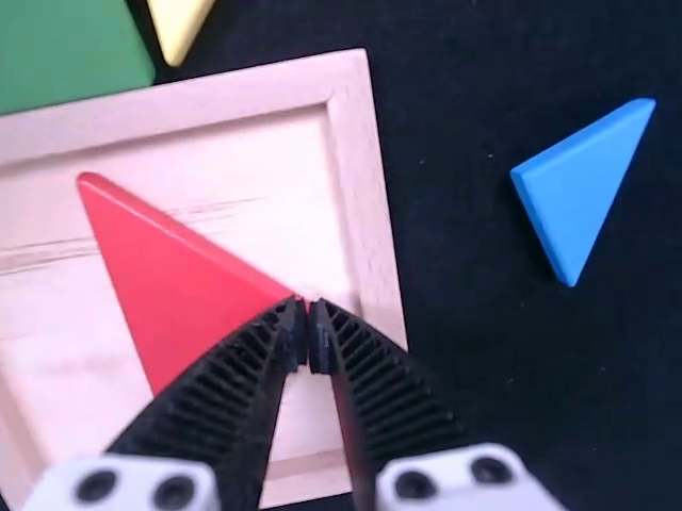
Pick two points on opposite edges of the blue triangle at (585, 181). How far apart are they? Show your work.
Physical span ≈ 2.4 cm
Edge pixels: (532, 157), (616, 195)
Span in the image = √((616 − 532)² + (195 − 157)²) = 92 px
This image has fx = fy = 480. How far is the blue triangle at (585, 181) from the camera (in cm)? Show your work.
Depth = focal length × physical span ÷ span in the image = 480 × 2.4 ÷ 92 = 12.5 cm
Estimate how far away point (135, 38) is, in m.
0.107
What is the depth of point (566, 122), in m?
0.122
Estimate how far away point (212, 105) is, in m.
0.114
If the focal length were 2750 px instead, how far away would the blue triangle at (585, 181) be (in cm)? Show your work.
Depth = focal length × physical span ÷ span in the image = 2750 × 2.4 ÷ 92 = 71.7 cm
